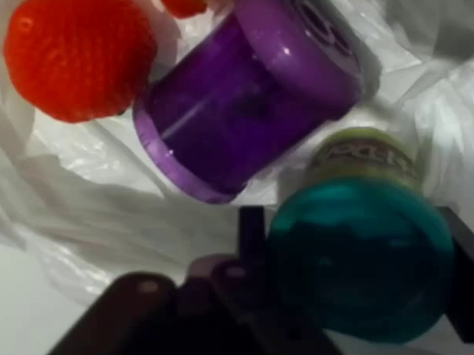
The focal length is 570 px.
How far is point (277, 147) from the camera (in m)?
0.167
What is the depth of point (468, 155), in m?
0.187
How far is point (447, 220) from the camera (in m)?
0.155
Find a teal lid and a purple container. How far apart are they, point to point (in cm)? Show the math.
Teal lid: at (359, 238), depth ≈ 14.5 cm
Purple container: at (269, 79), depth ≈ 15.4 cm
Difference across the image ≈ 4.7 cm
Depth difference = 15.4 − 14.5 = 0.9 cm
Total distance = √(difference across the image² + depth difference²) = √(4.7² + 0.9²) = 4.8 cm
